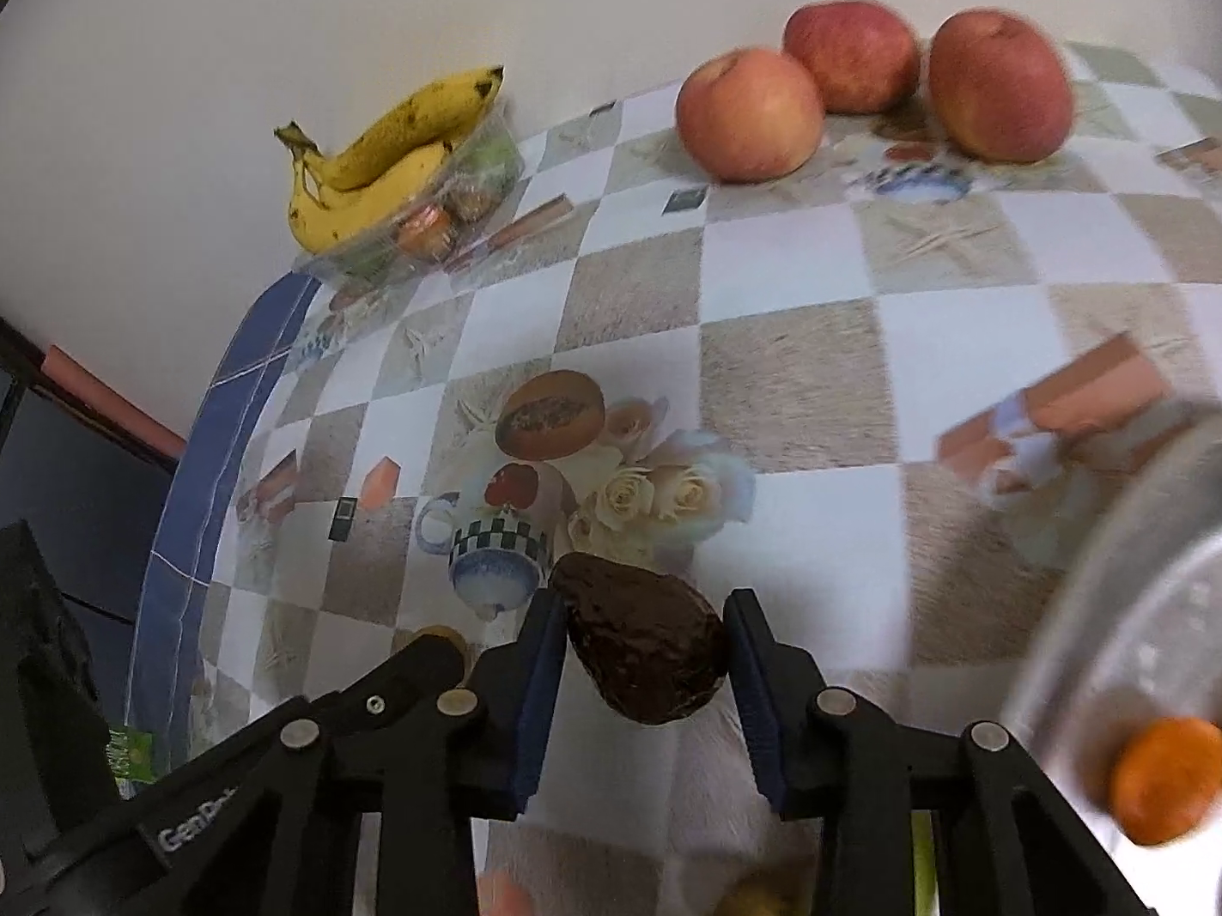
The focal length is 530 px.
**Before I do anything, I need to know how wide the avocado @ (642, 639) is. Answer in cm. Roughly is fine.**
3 cm

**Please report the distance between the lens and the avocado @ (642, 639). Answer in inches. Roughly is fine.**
4 in

